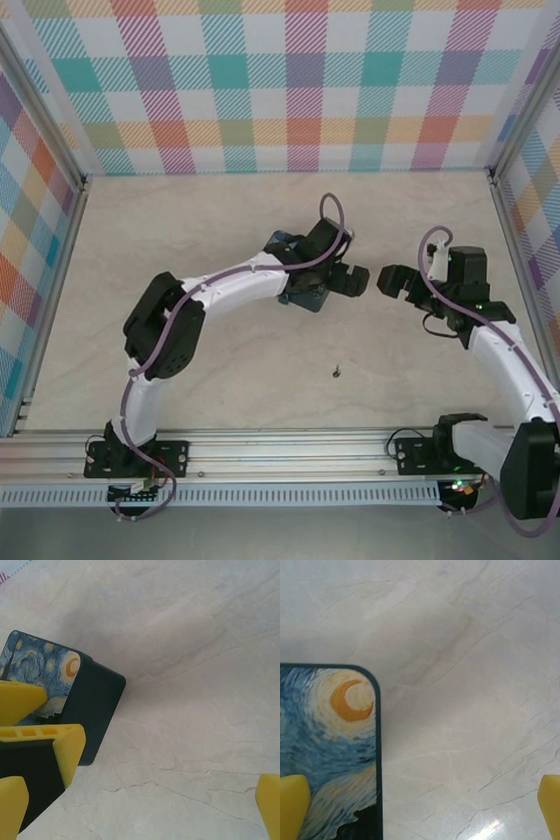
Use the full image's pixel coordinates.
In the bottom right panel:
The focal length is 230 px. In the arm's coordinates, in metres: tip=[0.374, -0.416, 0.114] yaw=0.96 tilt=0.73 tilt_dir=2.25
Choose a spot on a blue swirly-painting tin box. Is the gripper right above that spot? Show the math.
Blue swirly-painting tin box: pixel (302, 735)
Going straight down, the gripper lands at: (395, 773)
Gap right in the picture ≈ -0.050 m
Gap up in the picture ≈ 0.021 m
Picture right, in the arm's axes = (cos(yaw), sin(yaw)) = (cos(0.96), sin(0.96)) = (0.574, 0.819)
Picture up, in the arm's axes = (-sin(yaw), cos(yaw)) = (-0.819, 0.574)
Move = gap right · picture right + gap up · picture up = -0.050 · (0.574, 0.819) + 0.021 · (-0.819, 0.574) = (-0.046, -0.029) m
New position = tip + move = (0.374, -0.416) + (-0.046, -0.029) = (0.328, -0.445) m
Distance to move = √((-0.046)² + (-0.029)²) = 0.054 m
Lined up (within 0.02 m)? 0.054 ≥ 0.02, so no
